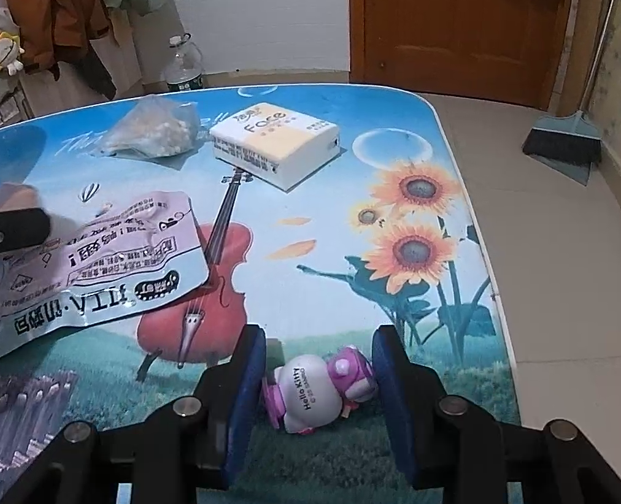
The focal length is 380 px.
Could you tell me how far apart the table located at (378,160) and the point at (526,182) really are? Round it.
approx. 106 centimetres
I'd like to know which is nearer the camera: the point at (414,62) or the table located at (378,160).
the table located at (378,160)
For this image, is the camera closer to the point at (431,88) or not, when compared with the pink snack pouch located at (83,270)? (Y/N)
N
